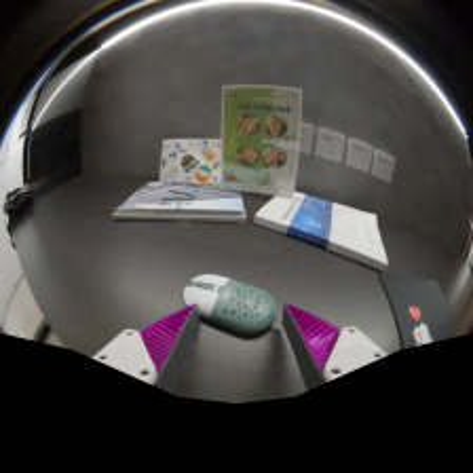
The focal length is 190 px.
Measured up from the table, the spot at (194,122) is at 8.1 inches.
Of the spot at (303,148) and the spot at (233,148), the spot at (233,148) is lower.
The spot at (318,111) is 11.5 inches above the table.
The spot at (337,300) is 0.0 inches above the table.
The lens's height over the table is 7.2 inches.
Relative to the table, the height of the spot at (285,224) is 0.9 inches.
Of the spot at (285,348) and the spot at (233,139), the spot at (233,139) is higher.
